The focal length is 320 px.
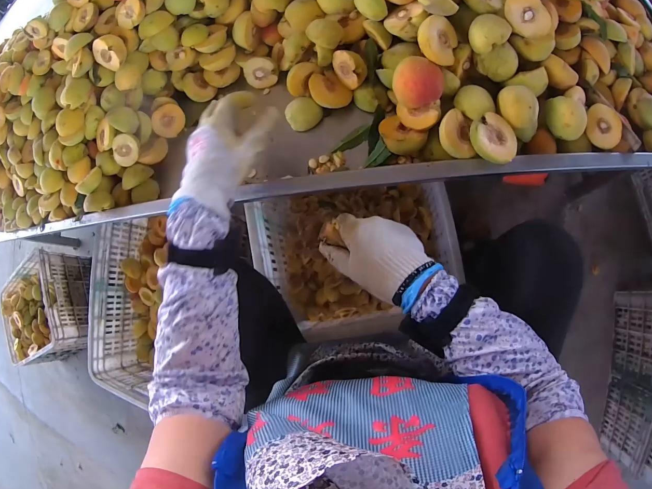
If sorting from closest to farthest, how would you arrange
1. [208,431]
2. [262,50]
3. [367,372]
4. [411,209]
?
[208,431] → [367,372] → [262,50] → [411,209]

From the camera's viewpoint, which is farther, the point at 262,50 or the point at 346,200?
the point at 346,200

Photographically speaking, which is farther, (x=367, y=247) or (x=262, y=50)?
(x=262, y=50)

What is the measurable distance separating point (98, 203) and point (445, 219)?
1.945 feet

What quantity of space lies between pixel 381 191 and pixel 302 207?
0.204 m

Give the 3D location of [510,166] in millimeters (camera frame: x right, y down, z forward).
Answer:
(225, -89, 331)

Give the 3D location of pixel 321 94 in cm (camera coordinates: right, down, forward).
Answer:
(-0.2, -20.9, 41.6)

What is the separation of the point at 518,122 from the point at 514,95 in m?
0.032

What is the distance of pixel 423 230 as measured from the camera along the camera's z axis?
67.5 centimetres

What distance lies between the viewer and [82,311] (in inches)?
33.63

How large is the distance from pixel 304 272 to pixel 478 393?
0.499 meters

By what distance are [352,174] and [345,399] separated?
0.254 m

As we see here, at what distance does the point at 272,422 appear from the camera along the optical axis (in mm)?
243

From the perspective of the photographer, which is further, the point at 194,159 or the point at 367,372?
the point at 367,372

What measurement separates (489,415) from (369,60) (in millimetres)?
430

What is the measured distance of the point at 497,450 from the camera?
0.560ft

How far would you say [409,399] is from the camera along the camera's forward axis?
254mm

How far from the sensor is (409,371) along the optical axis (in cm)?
37.8

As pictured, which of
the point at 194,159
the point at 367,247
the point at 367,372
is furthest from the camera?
the point at 367,372

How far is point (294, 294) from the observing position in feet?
2.200

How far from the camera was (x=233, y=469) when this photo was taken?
0.641 ft

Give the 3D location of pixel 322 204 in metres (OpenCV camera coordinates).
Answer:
(-0.008, -0.092, 0.731)

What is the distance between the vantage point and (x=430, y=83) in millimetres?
325
